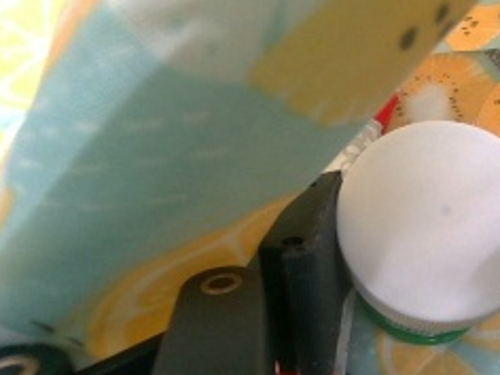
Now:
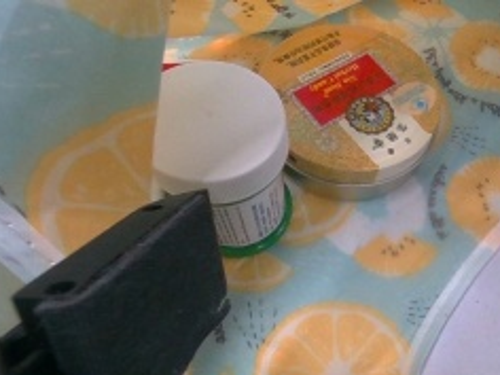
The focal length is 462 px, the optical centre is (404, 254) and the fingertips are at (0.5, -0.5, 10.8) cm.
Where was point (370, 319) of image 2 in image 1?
out of view
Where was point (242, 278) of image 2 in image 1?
out of view
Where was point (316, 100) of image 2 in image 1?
out of view
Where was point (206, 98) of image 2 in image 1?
[442, 184]
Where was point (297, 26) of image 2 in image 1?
out of view
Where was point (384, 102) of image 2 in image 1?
out of view
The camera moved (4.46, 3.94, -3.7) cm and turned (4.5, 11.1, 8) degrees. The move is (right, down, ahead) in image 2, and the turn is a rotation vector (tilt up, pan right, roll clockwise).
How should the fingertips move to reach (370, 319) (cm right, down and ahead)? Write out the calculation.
In image 1: out of view, so can't triangulate
Estimated depth ~ 16.3 cm
Right of the camera = (x - centre x) * depth / focal length = (370 - 404) * 16.3 / 462 = -1.2 cm
Down from the camera = (y - centre y) * depth / focal length = (319 - 254) * 16.3 / 462 = 2.3 cm
From the fingertips = (right, down, depth) - fingertips = (-1.2, 2.3, 16.3) - (0.5, -0.5, 10.8) = (-1.7, 2.8, 5.5) cm
Is that point where the fingertips would close? no
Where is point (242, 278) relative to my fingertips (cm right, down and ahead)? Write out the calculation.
In image 1: out of view, so can't triangulate
Estimated depth ~ 16.2 cm
Right of the camera = (x - centre x) * depth / focal length = (242 - 404) * 16.2 / 462 = -5.7 cm
Down from the camera = (y - centre y) * depth / focal length = (278 - 254) * 16.2 / 462 = 0.8 cm
From the fingertips = (right, down, depth) - fingertips = (-5.7, 0.8, 16.2) - (0.5, -0.5, 10.8) = (-6.2, 1.3, 5.4) cm
Is that point where the fingertips would close? no
